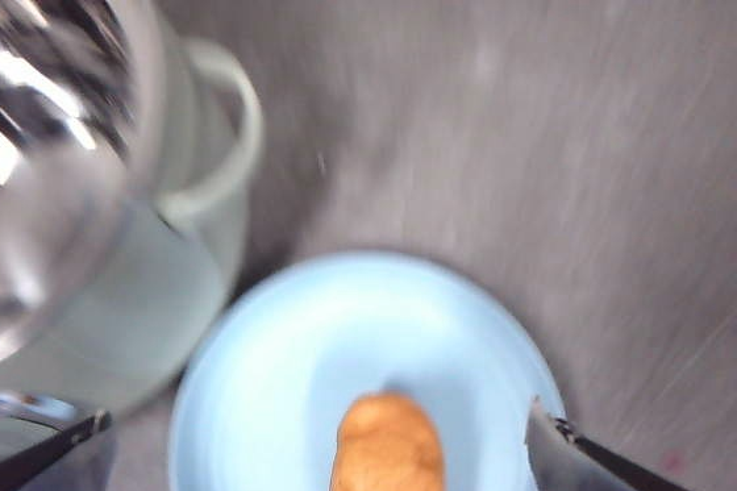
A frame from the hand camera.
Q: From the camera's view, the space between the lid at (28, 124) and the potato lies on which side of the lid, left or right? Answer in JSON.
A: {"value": "right"}
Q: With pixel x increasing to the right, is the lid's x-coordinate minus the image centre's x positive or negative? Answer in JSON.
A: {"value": "negative"}
